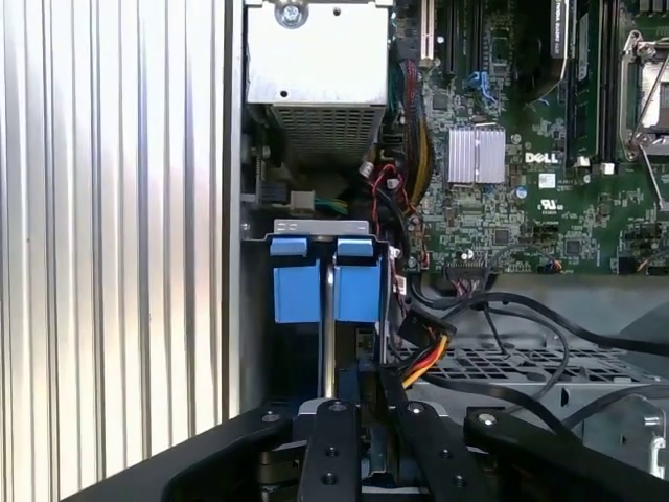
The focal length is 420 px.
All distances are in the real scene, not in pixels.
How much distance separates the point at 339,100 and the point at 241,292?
0.10 metres

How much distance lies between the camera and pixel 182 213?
0.34 m

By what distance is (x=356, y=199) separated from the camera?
0.32 m

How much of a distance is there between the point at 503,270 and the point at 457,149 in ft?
0.34

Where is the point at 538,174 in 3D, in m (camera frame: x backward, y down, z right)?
(-0.328, -0.066, 0.163)

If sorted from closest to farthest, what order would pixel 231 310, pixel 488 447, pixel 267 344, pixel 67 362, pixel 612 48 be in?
pixel 488 447 → pixel 231 310 → pixel 267 344 → pixel 612 48 → pixel 67 362

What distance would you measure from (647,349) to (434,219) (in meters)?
0.17

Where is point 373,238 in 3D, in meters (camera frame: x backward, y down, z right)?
(-0.193, -0.008, 0.019)

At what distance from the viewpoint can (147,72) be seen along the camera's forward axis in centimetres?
33.8

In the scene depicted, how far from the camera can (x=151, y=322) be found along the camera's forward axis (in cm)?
34.1

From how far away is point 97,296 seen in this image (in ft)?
1.12

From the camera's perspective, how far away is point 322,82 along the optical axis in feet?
0.59

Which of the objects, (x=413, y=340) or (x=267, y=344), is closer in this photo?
(x=267, y=344)

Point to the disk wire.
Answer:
(428, 361)

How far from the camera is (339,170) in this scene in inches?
12.62

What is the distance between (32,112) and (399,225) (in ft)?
1.03

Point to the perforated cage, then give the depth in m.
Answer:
(523, 366), 0.287 m

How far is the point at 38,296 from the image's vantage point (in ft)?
1.11
